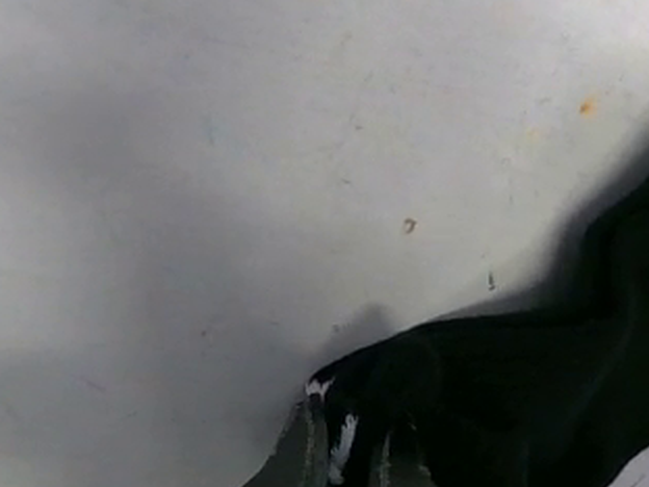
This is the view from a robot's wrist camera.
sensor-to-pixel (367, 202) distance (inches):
5.6
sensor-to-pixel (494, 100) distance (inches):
5.8
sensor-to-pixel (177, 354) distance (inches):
5.4
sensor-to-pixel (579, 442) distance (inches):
7.0
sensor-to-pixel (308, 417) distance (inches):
5.3
